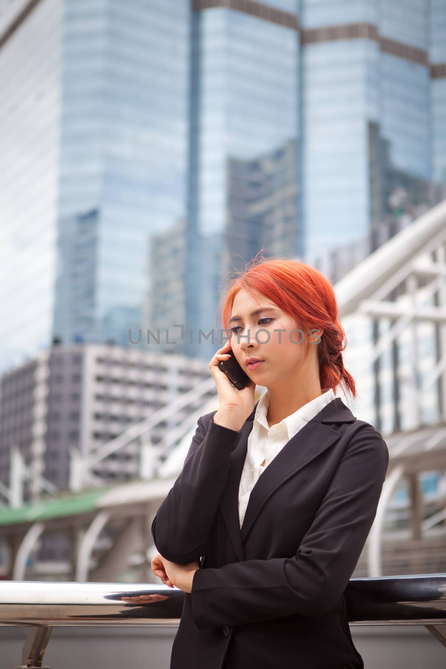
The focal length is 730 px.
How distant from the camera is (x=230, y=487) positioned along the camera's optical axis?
1.69 metres

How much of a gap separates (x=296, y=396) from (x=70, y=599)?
0.71 metres

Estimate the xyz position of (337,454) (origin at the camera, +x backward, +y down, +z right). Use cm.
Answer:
(-160, 26, 25)

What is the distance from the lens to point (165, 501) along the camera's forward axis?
5.46 ft

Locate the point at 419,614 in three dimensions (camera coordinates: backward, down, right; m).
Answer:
(-1.57, 0.60, 0.42)

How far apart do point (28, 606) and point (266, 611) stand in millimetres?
551

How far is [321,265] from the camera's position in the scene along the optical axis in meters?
60.0

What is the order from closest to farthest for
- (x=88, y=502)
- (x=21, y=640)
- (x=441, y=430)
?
(x=21, y=640) < (x=441, y=430) < (x=88, y=502)

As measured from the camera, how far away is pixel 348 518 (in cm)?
151

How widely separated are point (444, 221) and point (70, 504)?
21.1 meters

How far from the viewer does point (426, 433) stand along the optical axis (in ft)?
75.0

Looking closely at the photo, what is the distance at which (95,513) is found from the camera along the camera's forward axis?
3131 cm

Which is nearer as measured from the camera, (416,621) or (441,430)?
(416,621)

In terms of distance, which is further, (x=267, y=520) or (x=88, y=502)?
(x=88, y=502)

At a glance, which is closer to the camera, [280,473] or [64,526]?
[280,473]

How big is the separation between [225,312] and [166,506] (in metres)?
0.56

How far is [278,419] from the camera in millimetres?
1805

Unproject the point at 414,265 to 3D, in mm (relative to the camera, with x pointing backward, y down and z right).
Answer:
(-27891, -2641, 7325)

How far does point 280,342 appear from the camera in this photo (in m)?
1.71

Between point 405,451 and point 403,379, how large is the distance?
58.3 metres

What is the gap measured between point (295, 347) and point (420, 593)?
23.8 inches

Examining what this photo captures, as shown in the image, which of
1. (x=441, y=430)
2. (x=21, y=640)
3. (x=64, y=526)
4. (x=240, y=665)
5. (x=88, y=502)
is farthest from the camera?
(x=64, y=526)

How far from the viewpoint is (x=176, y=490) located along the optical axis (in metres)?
1.64
